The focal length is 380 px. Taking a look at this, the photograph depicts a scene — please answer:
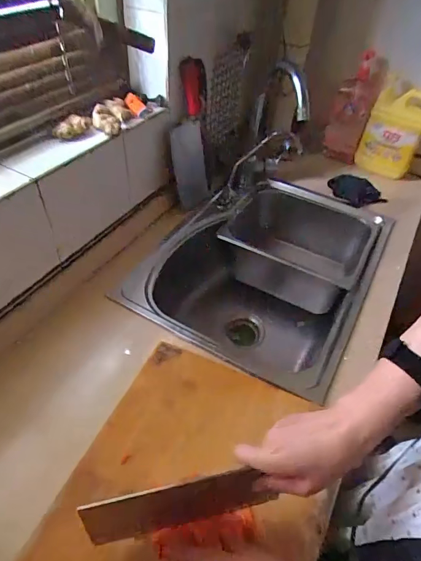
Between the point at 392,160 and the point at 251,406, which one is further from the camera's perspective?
the point at 392,160

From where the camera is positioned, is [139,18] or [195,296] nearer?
[139,18]

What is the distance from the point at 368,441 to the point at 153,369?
1.086 ft

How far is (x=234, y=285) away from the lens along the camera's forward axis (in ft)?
3.138

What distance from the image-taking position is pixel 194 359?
24.39 inches

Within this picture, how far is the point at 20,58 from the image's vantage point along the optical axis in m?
0.548

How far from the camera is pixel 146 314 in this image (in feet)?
2.282

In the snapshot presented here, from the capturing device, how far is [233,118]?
1.025 metres

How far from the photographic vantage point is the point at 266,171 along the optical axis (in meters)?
0.999

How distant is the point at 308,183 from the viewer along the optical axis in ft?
3.391

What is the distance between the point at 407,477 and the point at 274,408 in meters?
0.193

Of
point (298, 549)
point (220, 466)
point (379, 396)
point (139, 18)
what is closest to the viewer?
point (379, 396)

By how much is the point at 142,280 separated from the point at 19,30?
438mm

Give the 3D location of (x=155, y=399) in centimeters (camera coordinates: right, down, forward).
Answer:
(-8.0, 17.4, 55.5)

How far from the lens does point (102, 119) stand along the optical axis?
2.221 ft

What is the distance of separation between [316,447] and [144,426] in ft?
0.852

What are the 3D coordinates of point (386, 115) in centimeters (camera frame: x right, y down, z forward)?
(45.9, -42.9, 98.8)

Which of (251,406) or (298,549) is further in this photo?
(251,406)

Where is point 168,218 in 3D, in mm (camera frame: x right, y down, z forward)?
(-95, -140, 859)

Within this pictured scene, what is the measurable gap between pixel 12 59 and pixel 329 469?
65.4 cm

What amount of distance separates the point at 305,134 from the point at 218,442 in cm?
87.9

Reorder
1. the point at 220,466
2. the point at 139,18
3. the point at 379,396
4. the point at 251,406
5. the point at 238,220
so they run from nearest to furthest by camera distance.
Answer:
1. the point at 379,396
2. the point at 220,466
3. the point at 251,406
4. the point at 139,18
5. the point at 238,220

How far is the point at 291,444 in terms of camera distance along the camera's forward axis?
0.376 metres
